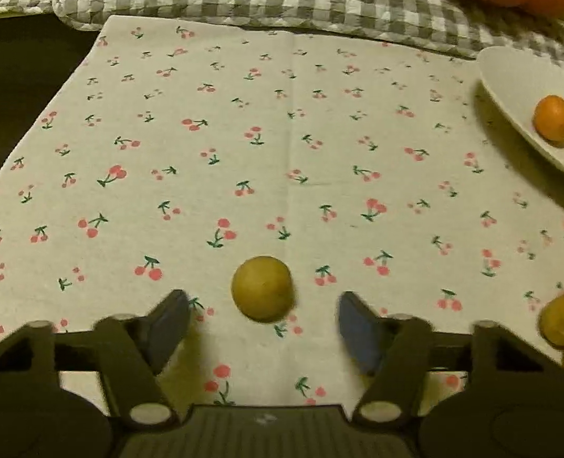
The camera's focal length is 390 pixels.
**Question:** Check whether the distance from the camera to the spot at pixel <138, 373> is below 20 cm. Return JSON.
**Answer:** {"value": true}

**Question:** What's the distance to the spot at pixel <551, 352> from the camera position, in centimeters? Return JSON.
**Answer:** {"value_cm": 17.0}

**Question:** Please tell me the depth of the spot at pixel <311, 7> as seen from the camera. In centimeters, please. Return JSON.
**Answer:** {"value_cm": 33.1}

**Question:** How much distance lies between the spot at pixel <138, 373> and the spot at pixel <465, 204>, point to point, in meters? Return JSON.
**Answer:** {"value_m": 0.220}

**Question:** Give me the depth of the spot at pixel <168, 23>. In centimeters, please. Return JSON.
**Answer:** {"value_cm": 32.1}

